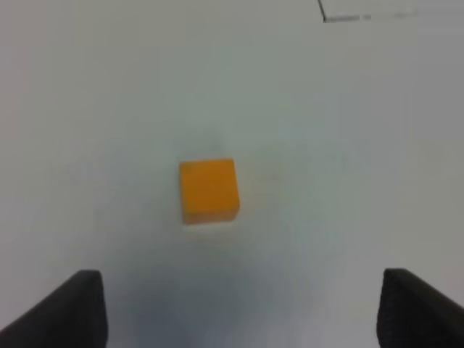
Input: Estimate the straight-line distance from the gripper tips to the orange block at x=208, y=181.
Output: roughly 188 mm
